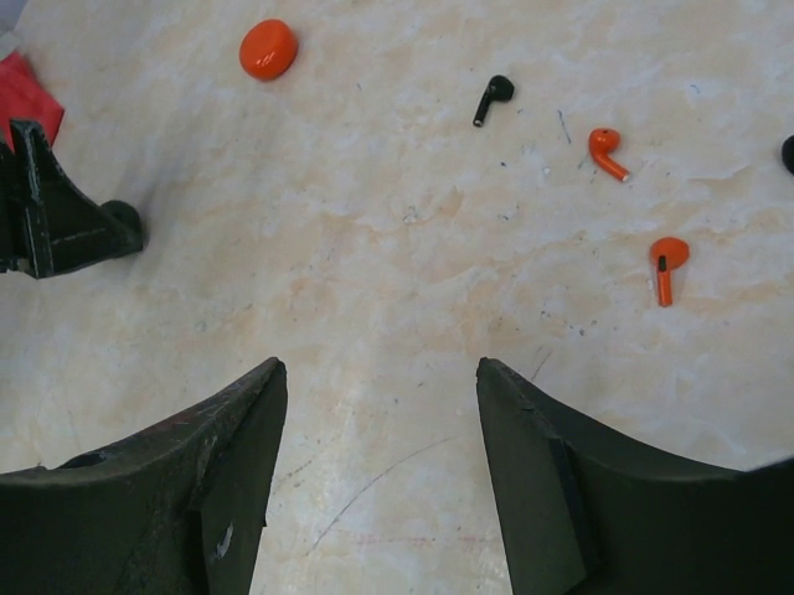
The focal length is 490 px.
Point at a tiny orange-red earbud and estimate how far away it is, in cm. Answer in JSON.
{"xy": [604, 139], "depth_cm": 25.2}
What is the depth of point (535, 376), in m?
0.244
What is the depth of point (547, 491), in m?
0.085
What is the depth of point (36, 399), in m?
0.403
